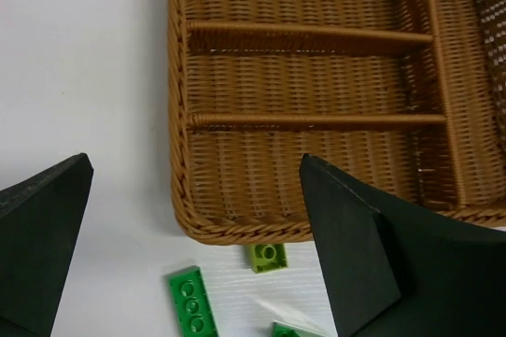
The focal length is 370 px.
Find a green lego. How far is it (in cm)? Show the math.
Position in the image: (187, 287)
Edges: (176, 311), (209, 301)
Size in pixels = sqrt((209 - 176)**2 + (311 - 301)**2) = 34 px
Actual size ~ 3.0 cm
Distance from the camera = focal length * actual size / size in pixels = 370 * 3.0 / 34 = 32.6 cm
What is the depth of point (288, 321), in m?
0.349
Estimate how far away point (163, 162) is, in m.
0.360
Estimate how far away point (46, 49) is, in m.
0.363
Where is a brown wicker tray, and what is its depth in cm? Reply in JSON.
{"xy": [351, 51], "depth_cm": 39.4}
